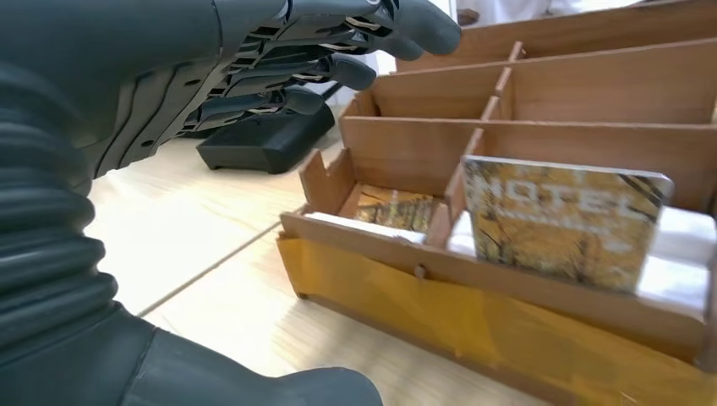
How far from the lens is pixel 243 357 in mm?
221
